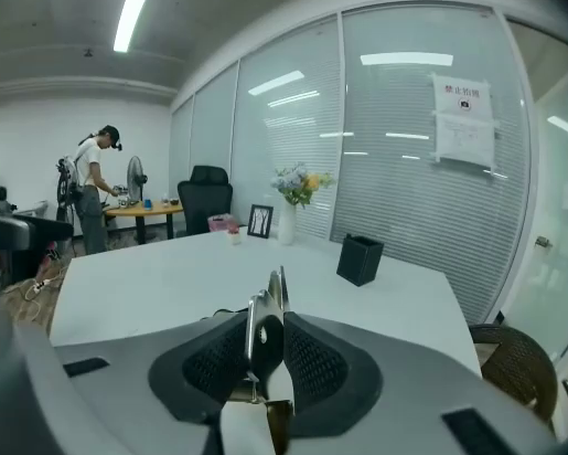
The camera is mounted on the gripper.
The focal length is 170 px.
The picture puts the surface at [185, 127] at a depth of 2148 mm.
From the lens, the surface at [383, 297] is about 388 mm away.
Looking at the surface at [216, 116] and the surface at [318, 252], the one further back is the surface at [216, 116].
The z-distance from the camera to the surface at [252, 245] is 672 mm.
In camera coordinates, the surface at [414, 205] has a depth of 758 mm.
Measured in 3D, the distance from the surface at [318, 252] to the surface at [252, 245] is 272 mm.
